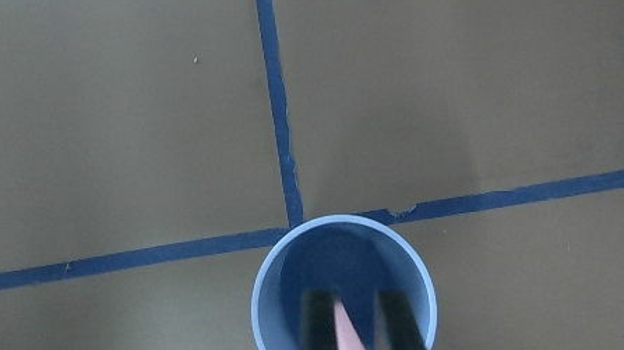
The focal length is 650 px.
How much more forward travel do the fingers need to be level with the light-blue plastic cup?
19.4 centimeters.

